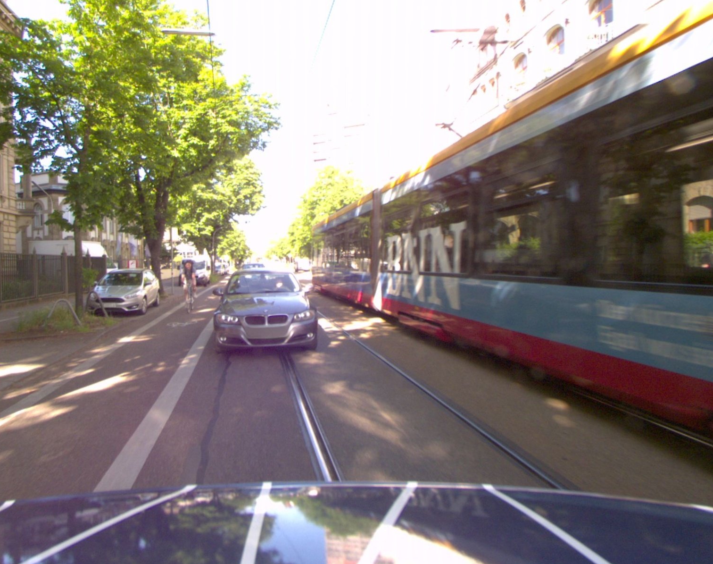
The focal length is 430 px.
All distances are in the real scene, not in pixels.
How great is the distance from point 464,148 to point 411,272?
2572mm

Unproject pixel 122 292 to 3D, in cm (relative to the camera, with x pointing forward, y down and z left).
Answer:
(1227, 34, 734)

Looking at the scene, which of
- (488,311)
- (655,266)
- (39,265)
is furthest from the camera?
(39,265)

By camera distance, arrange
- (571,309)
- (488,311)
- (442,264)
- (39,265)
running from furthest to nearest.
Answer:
(39,265), (442,264), (488,311), (571,309)

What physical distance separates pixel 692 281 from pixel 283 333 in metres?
4.65

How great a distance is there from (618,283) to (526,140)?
1.84m

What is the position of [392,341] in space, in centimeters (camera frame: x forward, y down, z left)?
(888, 116, -61)

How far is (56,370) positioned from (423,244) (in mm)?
6662

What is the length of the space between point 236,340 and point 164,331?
204 inches

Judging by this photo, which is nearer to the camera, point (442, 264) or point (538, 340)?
point (538, 340)

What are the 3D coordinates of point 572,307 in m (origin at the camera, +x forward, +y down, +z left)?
(4.44, 0.22, -1.89)

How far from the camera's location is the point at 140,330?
34.8 ft

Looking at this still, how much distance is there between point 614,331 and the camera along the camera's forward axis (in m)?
4.02

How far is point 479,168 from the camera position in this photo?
5.97 meters

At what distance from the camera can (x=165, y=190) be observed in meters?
17.4

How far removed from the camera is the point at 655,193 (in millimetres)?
3689

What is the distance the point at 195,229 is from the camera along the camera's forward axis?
33817 mm

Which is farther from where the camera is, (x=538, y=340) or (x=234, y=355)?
(x=234, y=355)

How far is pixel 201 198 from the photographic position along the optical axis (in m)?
35.5

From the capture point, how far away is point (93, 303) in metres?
11.8

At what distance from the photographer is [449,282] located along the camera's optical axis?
275 inches

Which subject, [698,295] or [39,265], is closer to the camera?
[698,295]

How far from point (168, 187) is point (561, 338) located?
16585mm
